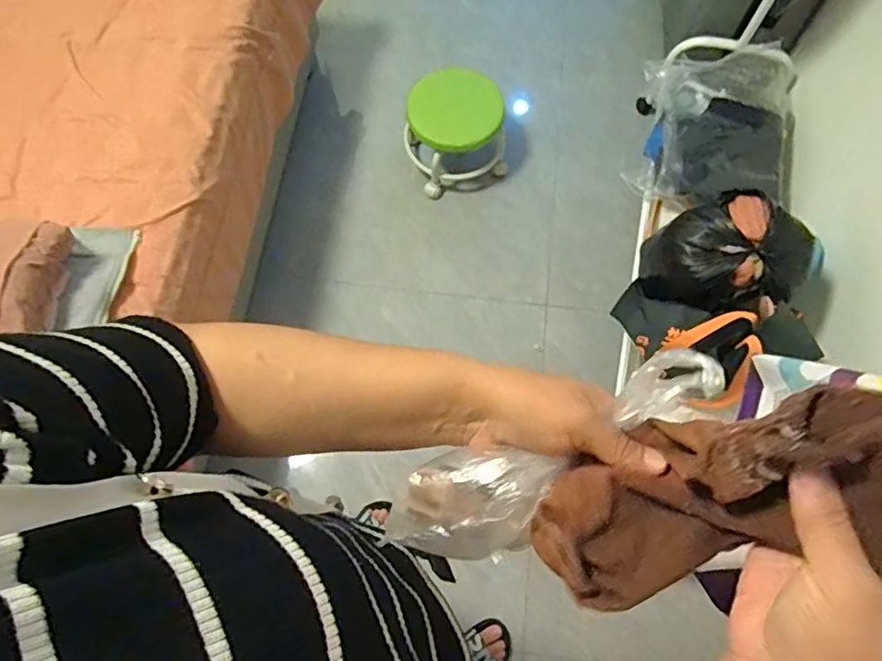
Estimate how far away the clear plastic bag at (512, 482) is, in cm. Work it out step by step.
Endpoints: (385, 539), (725, 382)
Physical span: about 22.3 cm
Span in pixels = sqrt((725 - 385)^2 + (539 - 382)^2) = 374 px
Focal length: about 580 px
Distance = focal length * physical span / span in pixels = 580 * 22.3 / 374 = 34.6 cm
